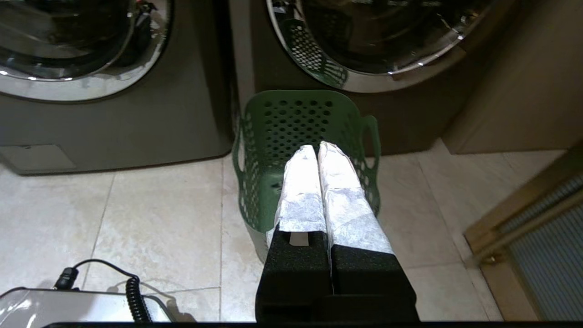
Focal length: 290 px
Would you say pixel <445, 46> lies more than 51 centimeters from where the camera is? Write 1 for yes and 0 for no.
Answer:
1
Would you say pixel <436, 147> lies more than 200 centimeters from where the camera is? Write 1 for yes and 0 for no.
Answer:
0
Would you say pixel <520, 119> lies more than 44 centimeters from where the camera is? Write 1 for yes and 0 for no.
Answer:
1
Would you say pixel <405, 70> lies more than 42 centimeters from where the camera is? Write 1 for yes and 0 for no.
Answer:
1
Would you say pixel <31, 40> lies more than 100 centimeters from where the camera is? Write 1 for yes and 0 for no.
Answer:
0
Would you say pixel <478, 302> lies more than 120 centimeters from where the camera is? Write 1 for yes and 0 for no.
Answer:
0
